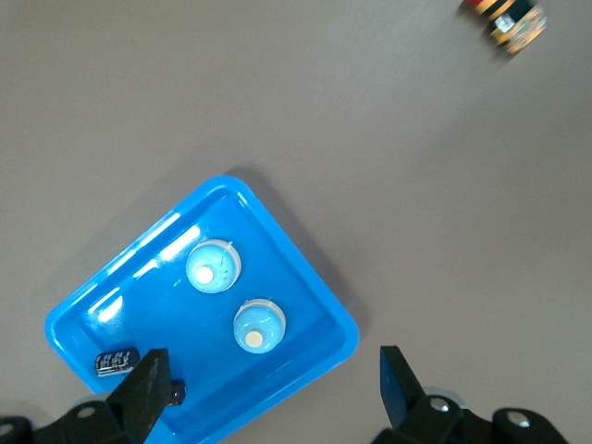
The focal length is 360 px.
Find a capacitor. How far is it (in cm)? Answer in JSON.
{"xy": [117, 362], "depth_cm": 44.0}
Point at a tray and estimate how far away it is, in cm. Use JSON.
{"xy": [140, 278], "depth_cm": 45.0}
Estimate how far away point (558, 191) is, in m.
0.396
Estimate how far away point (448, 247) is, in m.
0.417
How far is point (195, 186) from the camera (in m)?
0.429
